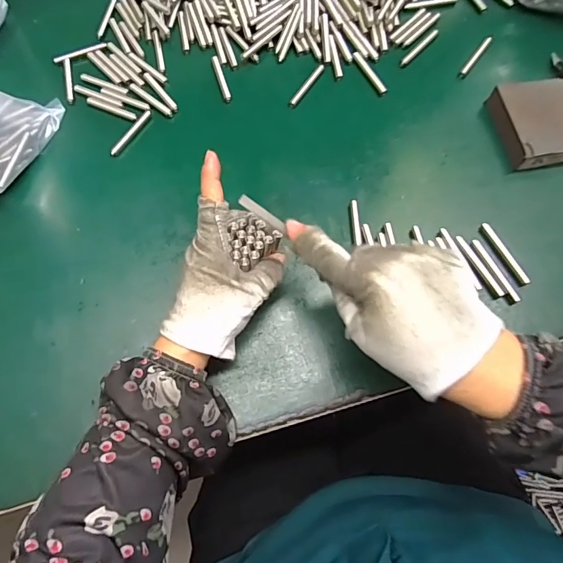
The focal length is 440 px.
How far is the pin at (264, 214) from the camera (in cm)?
31.5
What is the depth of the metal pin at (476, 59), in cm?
44.7
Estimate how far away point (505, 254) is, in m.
0.360
